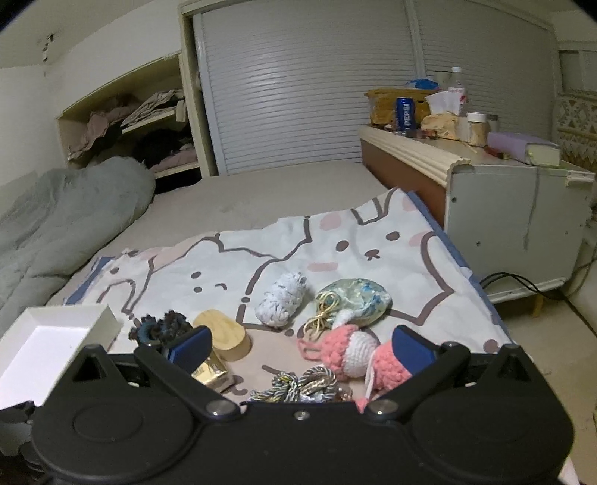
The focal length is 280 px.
Determine the distance from the surface at (338, 113) to the surface at (337, 395). [centimetres] 104.7 cm
Determine the distance from the surface at (355, 165) to the surface at (332, 165). [centimetres] 10.1 cm
Determine the distance from the surface at (193, 317) to the surface at (85, 127). [centimetres] 151.4 cm
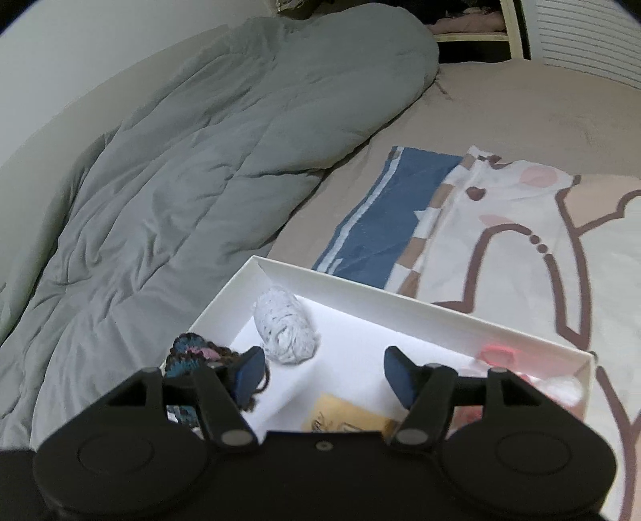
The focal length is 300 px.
Determine the distance from the surface at (91, 138) to the surface at (429, 117). [centimetres] 77.4 cm
Determine the distance from the surface at (213, 196) to the surface at (570, 239). [centimetres] 39.9 cm
Determine the distance from the surface at (291, 59) to the surface at (305, 267). [centimetres] 54.4 cm
